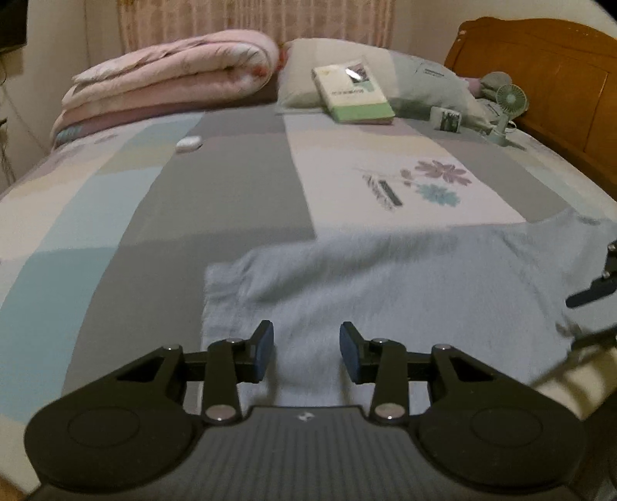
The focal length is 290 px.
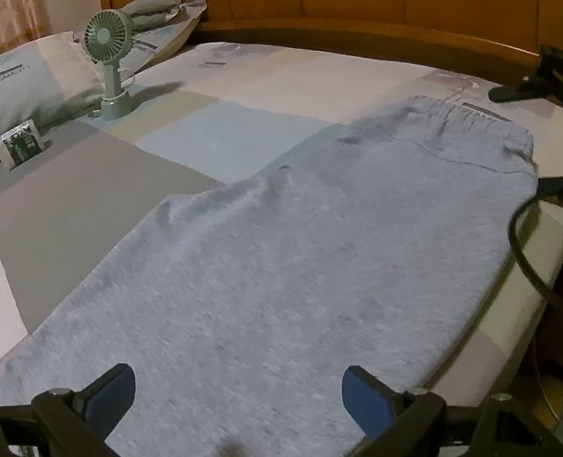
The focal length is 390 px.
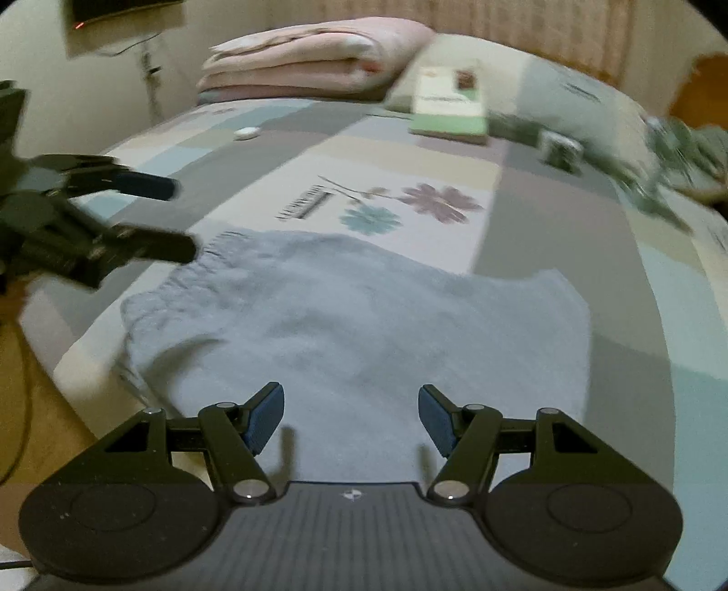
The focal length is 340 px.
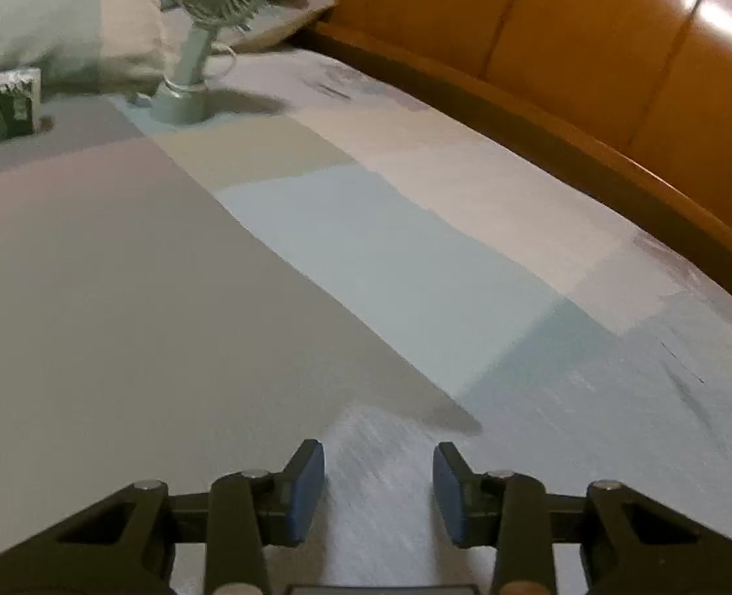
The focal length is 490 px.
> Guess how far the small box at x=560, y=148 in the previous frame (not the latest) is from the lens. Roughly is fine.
~20 inches
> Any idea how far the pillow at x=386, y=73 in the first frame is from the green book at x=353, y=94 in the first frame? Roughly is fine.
~7 inches
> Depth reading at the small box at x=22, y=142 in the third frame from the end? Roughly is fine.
~22 inches
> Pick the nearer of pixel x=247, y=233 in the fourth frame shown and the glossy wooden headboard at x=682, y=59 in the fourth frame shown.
Pixel x=247, y=233 in the fourth frame shown
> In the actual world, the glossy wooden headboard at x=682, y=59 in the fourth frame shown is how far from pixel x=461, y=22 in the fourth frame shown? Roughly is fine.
~14 inches
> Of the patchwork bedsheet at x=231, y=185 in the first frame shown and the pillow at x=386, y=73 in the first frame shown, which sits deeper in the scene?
The pillow
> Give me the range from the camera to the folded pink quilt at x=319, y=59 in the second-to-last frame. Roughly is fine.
~33 inches
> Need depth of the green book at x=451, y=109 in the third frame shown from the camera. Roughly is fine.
~25 inches
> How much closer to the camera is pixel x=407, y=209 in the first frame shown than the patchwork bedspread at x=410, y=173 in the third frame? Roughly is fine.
6 inches
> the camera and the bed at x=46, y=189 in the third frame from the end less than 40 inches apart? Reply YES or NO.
YES
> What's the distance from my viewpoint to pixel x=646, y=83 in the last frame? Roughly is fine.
~21 inches
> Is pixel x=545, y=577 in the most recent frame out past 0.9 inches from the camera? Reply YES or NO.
YES
